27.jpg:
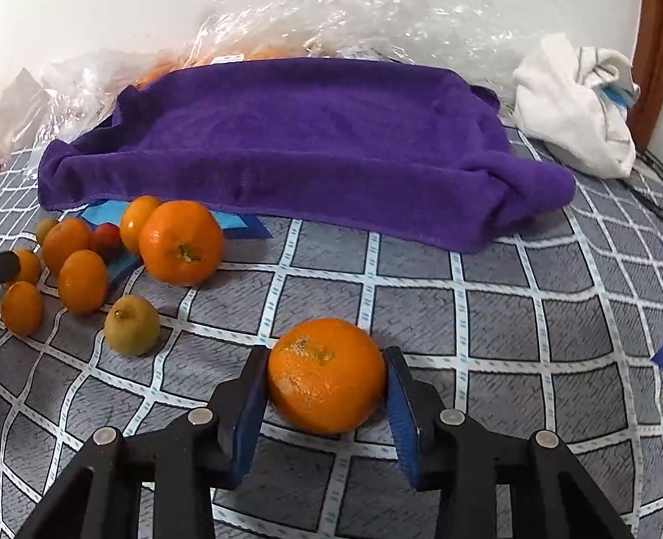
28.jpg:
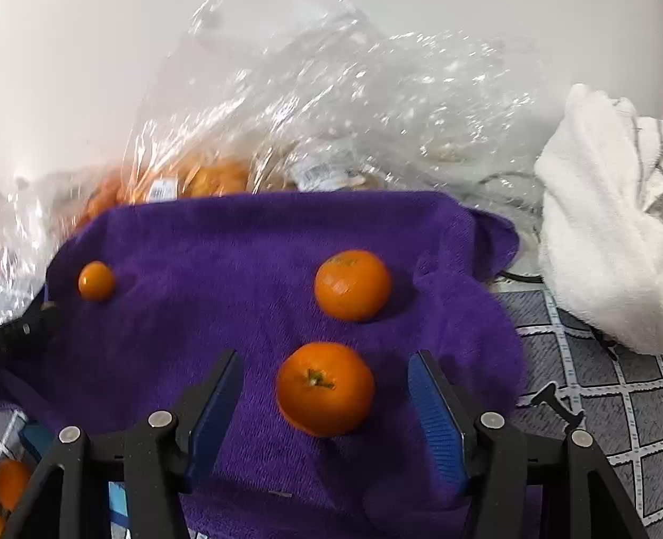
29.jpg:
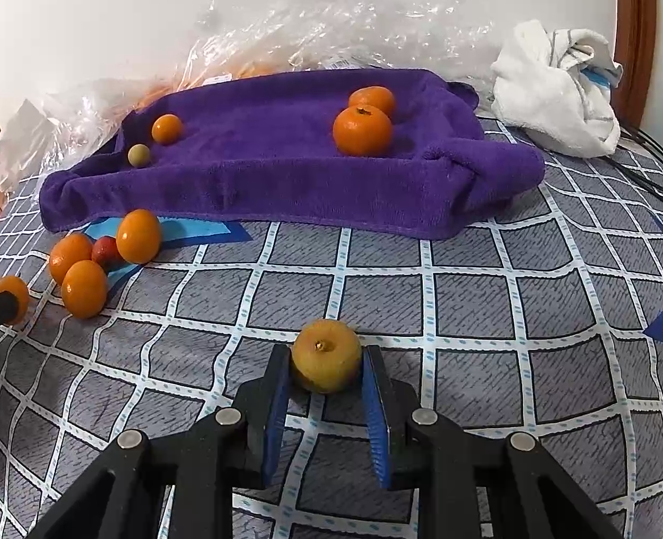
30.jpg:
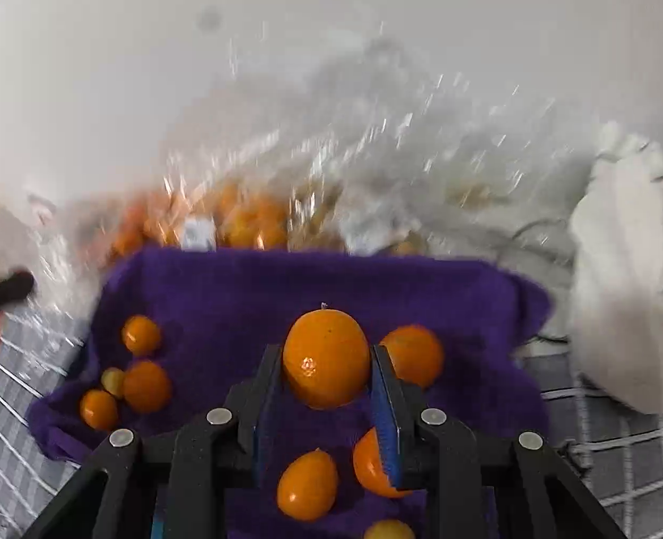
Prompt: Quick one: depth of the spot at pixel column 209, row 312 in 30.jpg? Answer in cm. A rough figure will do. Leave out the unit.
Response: 27

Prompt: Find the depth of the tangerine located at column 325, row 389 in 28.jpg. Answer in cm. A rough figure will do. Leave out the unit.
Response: 12

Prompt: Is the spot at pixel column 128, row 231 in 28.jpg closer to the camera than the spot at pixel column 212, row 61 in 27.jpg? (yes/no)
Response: Yes

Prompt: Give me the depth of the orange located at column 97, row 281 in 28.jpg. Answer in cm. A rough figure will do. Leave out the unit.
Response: 22

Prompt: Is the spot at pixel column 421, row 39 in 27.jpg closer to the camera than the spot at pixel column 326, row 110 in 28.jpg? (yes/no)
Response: No

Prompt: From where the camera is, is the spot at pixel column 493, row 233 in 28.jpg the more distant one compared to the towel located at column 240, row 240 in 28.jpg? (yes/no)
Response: No

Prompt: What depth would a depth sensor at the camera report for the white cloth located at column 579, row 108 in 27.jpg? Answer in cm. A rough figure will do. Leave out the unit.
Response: 18

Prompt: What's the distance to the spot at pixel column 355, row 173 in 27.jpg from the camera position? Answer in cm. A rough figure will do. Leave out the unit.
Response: 16

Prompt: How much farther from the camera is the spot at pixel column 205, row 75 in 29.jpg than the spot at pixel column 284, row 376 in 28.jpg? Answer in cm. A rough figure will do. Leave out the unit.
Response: 25

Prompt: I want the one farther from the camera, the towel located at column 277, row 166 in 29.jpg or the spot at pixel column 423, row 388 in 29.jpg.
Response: towel located at column 277, row 166 in 29.jpg

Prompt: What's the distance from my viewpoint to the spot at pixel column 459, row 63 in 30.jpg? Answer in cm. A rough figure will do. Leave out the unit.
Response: 26

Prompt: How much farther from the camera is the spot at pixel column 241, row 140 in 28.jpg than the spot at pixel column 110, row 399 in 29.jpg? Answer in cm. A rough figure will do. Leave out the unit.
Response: 19

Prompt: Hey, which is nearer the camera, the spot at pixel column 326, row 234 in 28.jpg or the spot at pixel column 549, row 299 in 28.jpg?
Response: spot at pixel column 549, row 299 in 28.jpg

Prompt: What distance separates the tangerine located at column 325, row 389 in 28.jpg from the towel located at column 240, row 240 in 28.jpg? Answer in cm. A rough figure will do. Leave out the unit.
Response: 16

